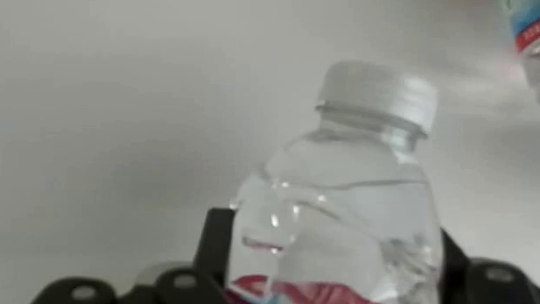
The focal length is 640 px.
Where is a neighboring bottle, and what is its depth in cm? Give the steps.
Location: (336, 250)
Endpoints: (234, 222), (441, 231)
Apparent size = √((441 - 234)² + (231 - 222)²) = 207 px
True size ≈ 4.6 cm
Depth = focal length × true size / apparent size = 640 × 4.6 / 207 = 14.2 cm
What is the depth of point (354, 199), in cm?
14.1
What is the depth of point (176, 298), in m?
0.12
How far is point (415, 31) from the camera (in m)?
0.22
